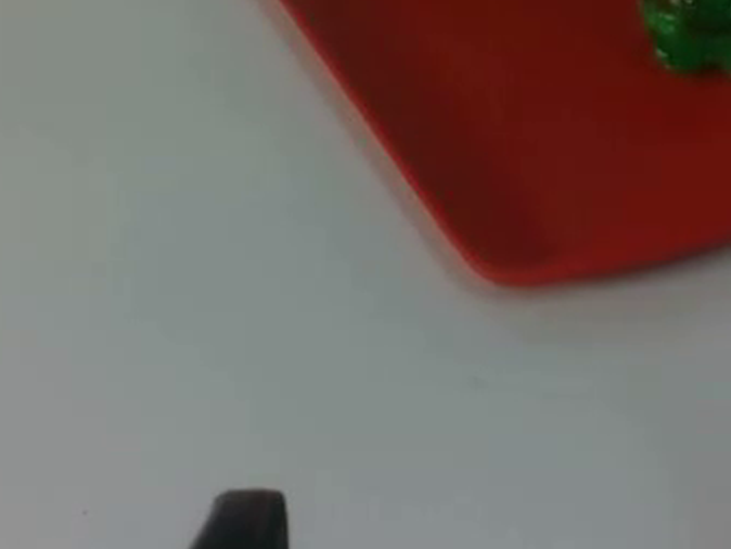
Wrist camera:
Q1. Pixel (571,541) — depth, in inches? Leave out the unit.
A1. 16.7

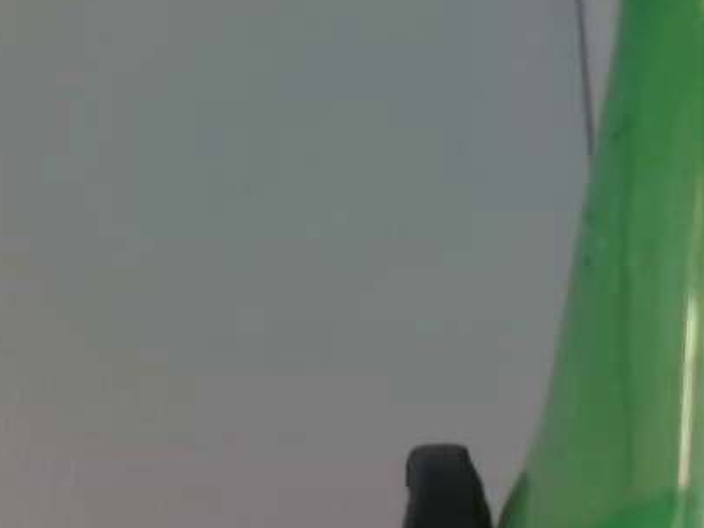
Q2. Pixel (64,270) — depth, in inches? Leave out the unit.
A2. 10.3

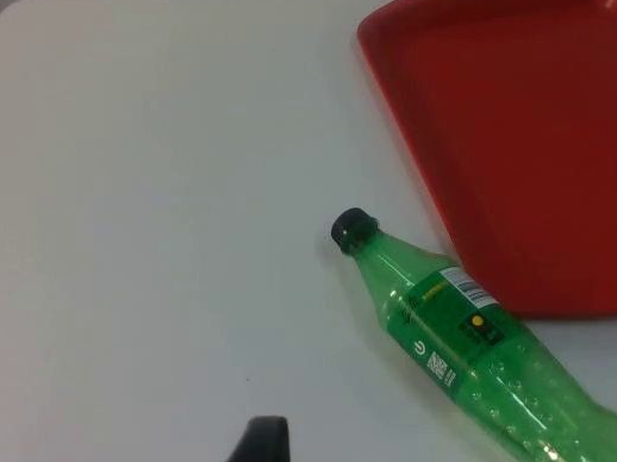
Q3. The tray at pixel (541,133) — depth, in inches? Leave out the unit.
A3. 22.9

